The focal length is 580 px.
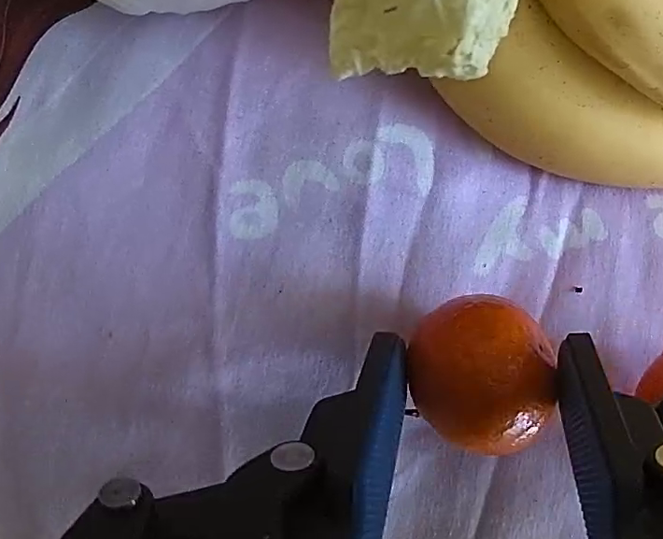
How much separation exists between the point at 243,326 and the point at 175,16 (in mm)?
92

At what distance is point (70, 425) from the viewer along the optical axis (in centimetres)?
14.5

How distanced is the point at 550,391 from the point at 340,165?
8.2 cm

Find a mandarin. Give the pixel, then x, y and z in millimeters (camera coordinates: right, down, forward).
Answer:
[484, 374], at (33, 23, 121)

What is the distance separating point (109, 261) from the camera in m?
0.15

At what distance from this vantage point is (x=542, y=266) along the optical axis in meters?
0.17

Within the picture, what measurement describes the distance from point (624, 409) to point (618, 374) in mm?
82

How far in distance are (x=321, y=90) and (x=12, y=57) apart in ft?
0.33

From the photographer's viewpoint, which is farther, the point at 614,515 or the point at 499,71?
the point at 499,71

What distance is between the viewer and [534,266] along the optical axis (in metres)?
0.17

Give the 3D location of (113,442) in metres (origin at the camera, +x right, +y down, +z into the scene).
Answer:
(-0.062, 0.048, 0.146)

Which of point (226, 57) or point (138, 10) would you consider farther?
point (226, 57)

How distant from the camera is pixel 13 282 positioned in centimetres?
14.5

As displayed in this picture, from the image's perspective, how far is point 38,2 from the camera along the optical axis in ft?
0.49

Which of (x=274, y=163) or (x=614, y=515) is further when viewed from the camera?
(x=274, y=163)

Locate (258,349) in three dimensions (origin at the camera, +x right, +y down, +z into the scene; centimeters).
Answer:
(-2.0, 2.2, 15.3)

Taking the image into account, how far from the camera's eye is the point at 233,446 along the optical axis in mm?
150

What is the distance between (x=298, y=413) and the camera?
153 millimetres
